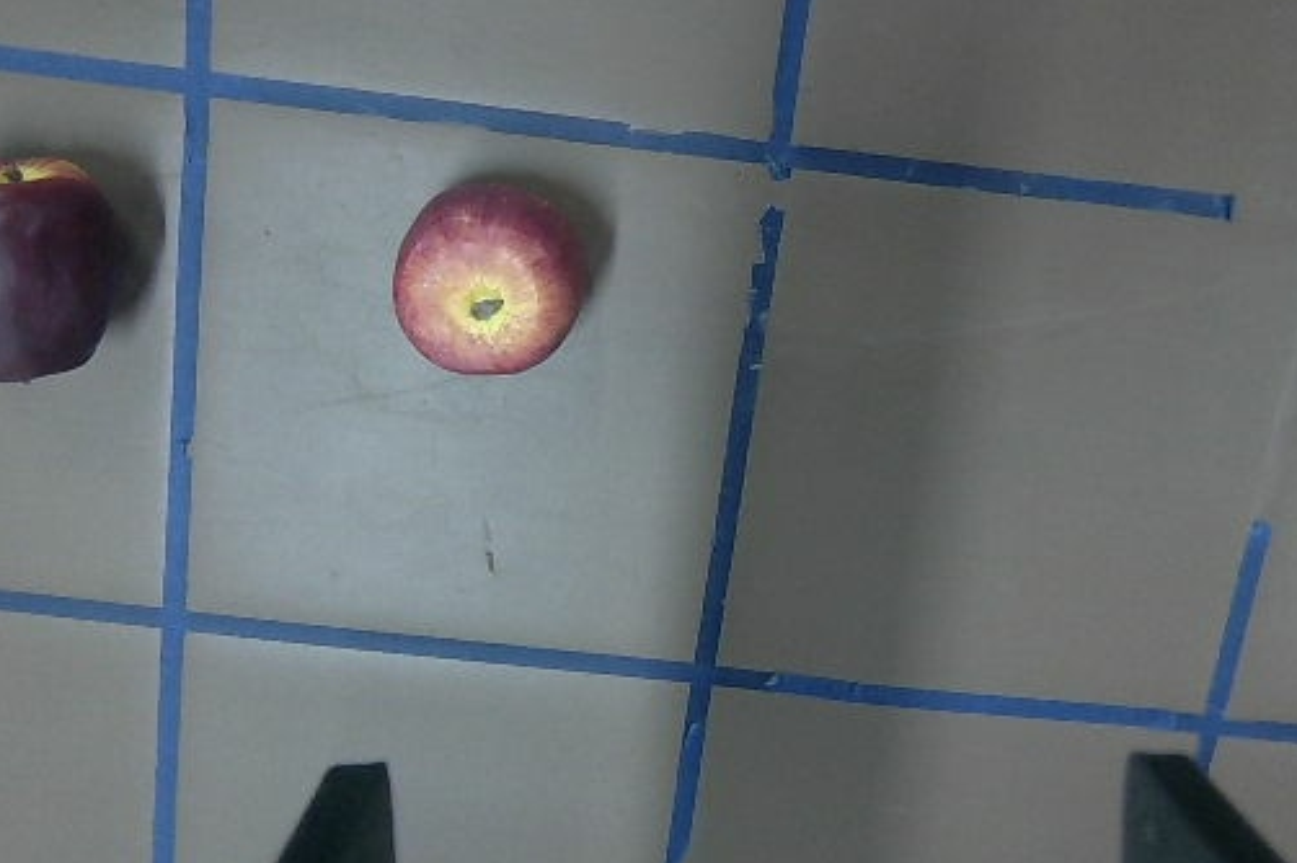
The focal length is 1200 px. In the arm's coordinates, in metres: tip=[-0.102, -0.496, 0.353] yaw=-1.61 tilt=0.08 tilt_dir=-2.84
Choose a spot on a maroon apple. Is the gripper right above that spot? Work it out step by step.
Maroon apple: at (6, 262)
Where the gripper would land: (670, 332)
Offset right in the picture ~ -0.244 m
Offset up in the picture ~ 0.043 m
Picture right, in the arm's axes = (cos(yaw), sin(yaw)) = (cos(-1.61), sin(-1.61)) = (-0.039, -0.999)
Picture up, in the arm's axes = (-sin(yaw), cos(yaw)) = (0.999, -0.039)
Move = offset right * picture right + offset up * picture up = -0.244 * (-0.039, -0.999) + 0.043 * (0.999, -0.039) = (0.052, 0.242) m
Goal = tip + move = (-0.102, -0.496) + (0.052, 0.242) = (-0.050, -0.254) m
Length of the move = sqrt(0.052**2 + 0.242**2) = 0.248 m
Lined up (within 0.02 m)? 0.248 >= 0.02, so no
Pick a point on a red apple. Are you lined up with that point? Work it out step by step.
Red apple: at (494, 272)
Where the gripper would land: (670, 332)
Offset right in the picture ~ -0.065 m
Offset up in the picture ~ 0.035 m
Picture right, in the arm's axes = (cos(yaw), sin(yaw)) = (cos(-1.61), sin(-1.61)) = (-0.039, -0.999)
Picture up, in the arm's axes = (-sin(yaw), cos(yaw)) = (0.999, -0.039)
Move = offset right * picture right + offset up * picture up = -0.065 * (-0.039, -0.999) + 0.035 * (0.999, -0.039) = (0.038, 0.064) m
Goal = tip + move = (-0.102, -0.496) + (0.038, 0.064) = (-0.064, -0.432) m
Length of the move = sqrt(0.038**2 + 0.064**2) = 0.074 m
Lined up (within 0.02 m)? 0.074 >= 0.02, so no
